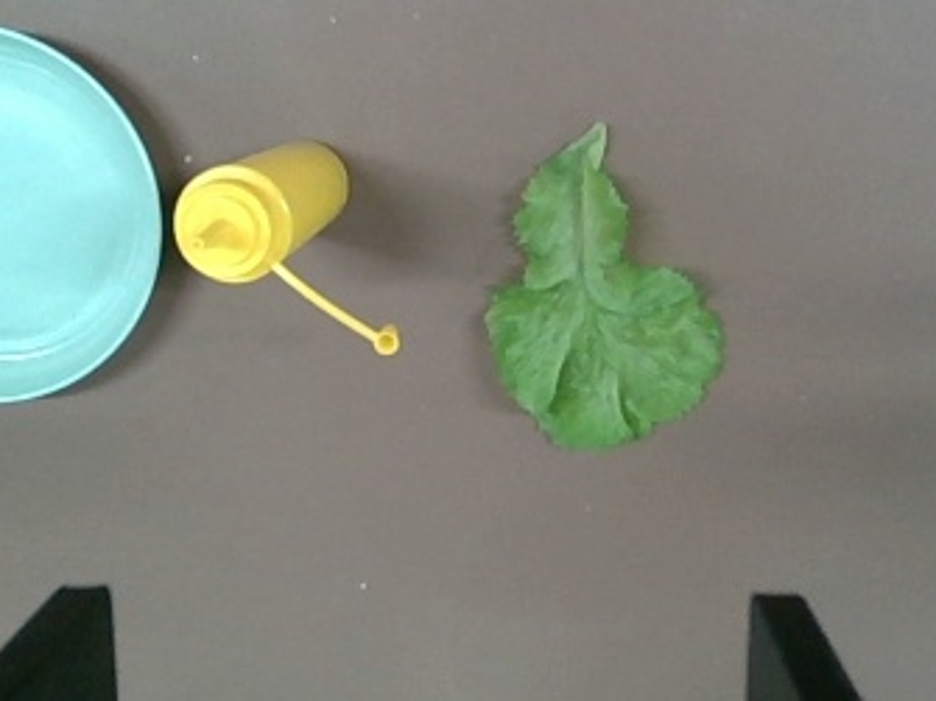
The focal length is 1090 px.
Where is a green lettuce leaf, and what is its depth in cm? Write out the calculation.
Pixel: (607, 344)
Opposite edges: (522, 201), (654, 425)
Size in pixels = √((654 - 522)² + (425 - 201)²) = 260 px
Real size ≈ 13.9 cm
Distance = focal length · real size / size in pixels = 1090 · 13.9 / 260 = 58.3 cm
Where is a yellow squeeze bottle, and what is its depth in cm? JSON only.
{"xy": [255, 208], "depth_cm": 41.9}
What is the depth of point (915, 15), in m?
0.542
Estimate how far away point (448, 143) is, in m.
0.560
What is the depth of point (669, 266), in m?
0.568
